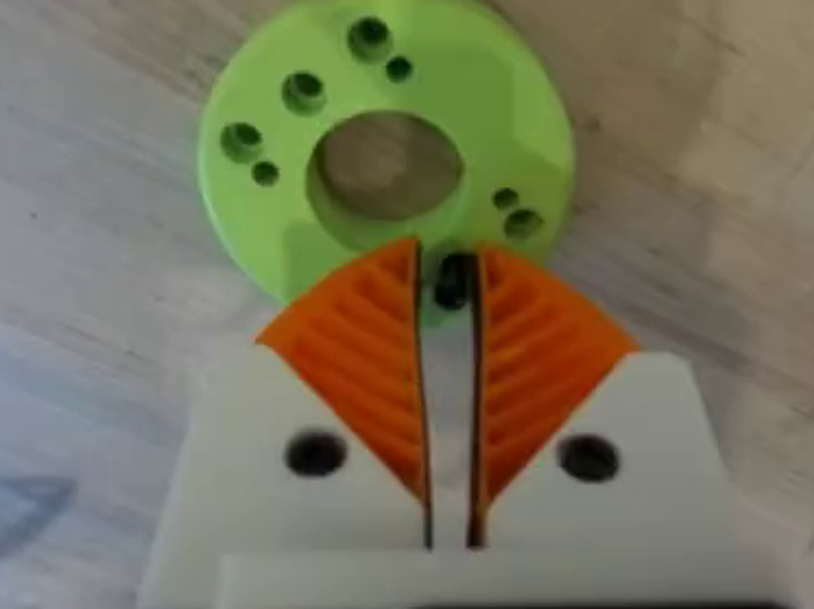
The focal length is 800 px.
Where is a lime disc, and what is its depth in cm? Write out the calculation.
Location: (289, 134)
Edge pixels: (195, 160), (562, 101)
Span in the image = √((562 − 195)² + (160 − 101)²) = 372 px
Real span ≈ 8.6 cm
Depth = focal length × real span / span in the image = 800 × 8.6 / 372 = 18.5 cm
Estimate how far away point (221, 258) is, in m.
0.221
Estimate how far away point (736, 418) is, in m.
0.250
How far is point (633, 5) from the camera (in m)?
0.188
